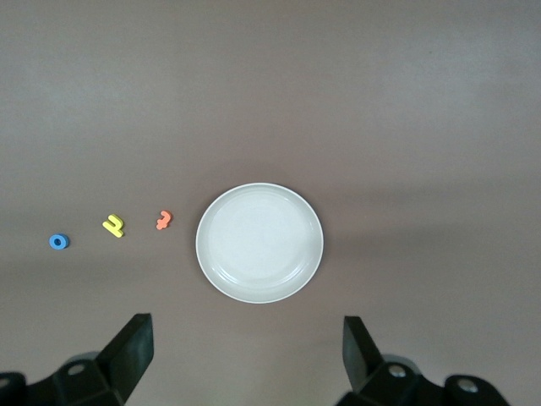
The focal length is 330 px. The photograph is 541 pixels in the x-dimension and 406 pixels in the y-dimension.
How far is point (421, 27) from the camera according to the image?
474 millimetres

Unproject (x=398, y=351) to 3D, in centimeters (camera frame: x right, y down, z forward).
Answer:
(23.0, 26.9, 59.3)

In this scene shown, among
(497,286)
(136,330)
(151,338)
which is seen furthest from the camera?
(497,286)

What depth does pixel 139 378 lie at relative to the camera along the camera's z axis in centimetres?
13.2

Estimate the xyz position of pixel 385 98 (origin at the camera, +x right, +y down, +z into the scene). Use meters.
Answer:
(0.170, -0.160, 0.494)

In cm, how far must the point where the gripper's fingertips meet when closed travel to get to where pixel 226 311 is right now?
41.9

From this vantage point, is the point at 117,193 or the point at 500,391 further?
the point at 500,391

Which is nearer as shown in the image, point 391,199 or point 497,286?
point 391,199

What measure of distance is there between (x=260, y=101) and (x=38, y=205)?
378mm

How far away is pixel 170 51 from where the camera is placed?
0.463 metres

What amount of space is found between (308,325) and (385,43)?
469 millimetres

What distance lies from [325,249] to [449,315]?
26.4 centimetres

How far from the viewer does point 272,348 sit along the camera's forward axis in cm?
57.9

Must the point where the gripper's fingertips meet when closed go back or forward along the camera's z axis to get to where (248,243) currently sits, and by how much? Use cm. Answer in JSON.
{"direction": "forward", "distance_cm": 36.5}

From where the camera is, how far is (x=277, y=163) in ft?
1.664

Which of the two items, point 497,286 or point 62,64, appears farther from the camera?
point 497,286

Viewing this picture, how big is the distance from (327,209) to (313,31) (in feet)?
0.869

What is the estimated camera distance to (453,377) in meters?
0.099

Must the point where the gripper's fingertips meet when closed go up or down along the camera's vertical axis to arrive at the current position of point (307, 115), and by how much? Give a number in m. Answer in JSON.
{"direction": "up", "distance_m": 0.194}

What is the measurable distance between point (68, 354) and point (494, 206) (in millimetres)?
768

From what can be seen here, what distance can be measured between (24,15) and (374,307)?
0.689 m

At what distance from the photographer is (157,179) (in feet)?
1.650

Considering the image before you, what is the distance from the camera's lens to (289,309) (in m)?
0.563

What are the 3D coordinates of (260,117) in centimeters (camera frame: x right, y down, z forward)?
(-1.8, -13.1, 49.0)

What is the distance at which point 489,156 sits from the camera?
52.2 centimetres

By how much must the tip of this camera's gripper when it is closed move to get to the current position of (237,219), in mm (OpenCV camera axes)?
(-44, -36, 355)

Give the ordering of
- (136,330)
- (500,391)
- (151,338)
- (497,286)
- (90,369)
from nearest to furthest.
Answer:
(90,369), (136,330), (151,338), (497,286), (500,391)
